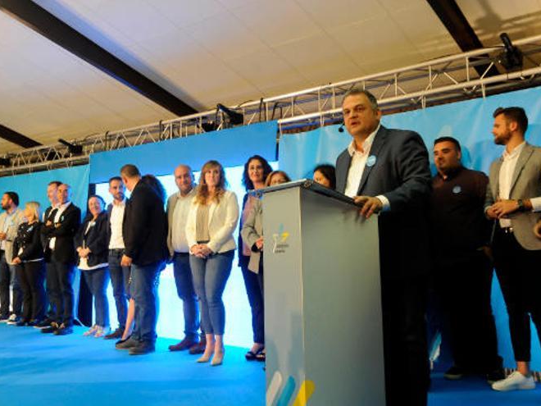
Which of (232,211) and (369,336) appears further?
(232,211)

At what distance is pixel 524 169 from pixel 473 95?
1578 mm

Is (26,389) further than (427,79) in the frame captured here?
No

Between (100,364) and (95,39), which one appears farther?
(95,39)

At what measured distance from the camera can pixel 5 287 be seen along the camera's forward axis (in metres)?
5.99

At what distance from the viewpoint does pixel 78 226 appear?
521cm

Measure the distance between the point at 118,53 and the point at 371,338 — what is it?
4790 mm

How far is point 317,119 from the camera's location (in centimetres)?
486

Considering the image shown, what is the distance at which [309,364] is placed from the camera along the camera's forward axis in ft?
4.76

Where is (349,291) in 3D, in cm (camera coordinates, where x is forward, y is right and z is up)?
(166, 28, -31)

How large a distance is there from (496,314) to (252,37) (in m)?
3.42

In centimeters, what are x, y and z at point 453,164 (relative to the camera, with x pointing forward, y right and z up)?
(337, 130, 28)

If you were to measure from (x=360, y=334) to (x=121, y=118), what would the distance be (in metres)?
5.70

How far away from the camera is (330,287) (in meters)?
1.59

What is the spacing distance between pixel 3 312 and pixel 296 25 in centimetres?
515

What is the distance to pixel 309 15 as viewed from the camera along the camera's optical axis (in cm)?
446

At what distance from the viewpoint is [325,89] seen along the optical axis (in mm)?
4687

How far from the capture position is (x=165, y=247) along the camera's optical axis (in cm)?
412

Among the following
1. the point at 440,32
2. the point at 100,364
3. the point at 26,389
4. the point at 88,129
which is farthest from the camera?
the point at 88,129

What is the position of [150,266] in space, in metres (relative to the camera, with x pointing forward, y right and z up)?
(3.95, -1.05, -0.56)

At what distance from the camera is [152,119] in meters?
6.45

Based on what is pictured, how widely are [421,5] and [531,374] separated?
10.2 ft

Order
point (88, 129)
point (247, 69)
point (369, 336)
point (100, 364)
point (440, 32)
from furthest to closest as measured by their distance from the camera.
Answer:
1. point (88, 129)
2. point (247, 69)
3. point (440, 32)
4. point (100, 364)
5. point (369, 336)
